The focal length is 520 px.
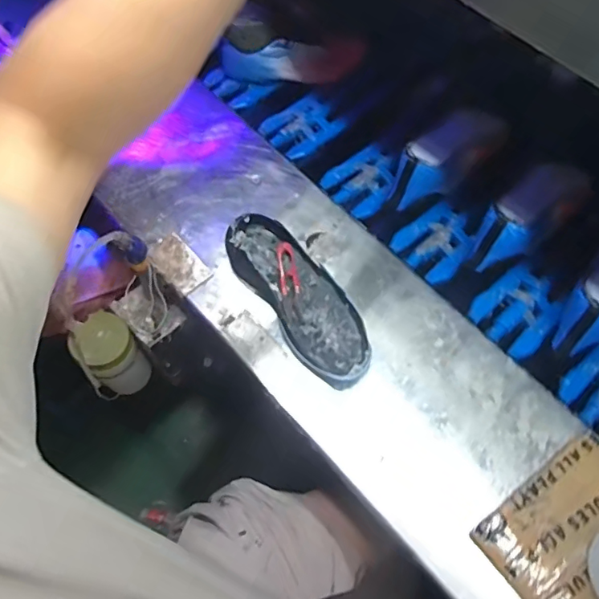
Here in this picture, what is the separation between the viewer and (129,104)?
33.2cm

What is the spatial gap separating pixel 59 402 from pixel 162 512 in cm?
68.8

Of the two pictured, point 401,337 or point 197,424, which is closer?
point 401,337

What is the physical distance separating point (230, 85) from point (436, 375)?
0.580m

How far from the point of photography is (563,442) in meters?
0.570

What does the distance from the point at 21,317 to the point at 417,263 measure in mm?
533

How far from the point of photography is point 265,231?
66.3 cm

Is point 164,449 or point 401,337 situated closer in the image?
point 401,337

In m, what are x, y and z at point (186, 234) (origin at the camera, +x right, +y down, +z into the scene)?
(-0.150, -0.086, 0.689)

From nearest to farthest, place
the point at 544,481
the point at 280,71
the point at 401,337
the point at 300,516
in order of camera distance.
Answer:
the point at 544,481 < the point at 401,337 < the point at 300,516 < the point at 280,71

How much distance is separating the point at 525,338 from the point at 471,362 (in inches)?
4.39

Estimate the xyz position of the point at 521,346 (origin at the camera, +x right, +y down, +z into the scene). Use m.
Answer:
(0.287, 0.061, 0.669)

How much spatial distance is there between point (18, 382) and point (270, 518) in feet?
1.495

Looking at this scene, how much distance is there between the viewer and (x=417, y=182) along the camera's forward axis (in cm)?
69.8

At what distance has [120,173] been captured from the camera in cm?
72.4

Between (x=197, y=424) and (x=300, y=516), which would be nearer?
(x=300, y=516)

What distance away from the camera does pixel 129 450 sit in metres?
1.339

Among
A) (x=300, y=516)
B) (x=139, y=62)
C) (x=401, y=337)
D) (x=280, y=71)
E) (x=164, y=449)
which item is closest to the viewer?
(x=139, y=62)

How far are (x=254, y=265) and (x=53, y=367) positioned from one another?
39.07 inches

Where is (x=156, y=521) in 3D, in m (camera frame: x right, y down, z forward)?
(-0.244, 0.381, 0.889)

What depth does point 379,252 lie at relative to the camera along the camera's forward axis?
67.7 cm

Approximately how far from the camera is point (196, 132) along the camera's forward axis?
0.764 m

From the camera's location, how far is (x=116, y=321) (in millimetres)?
685
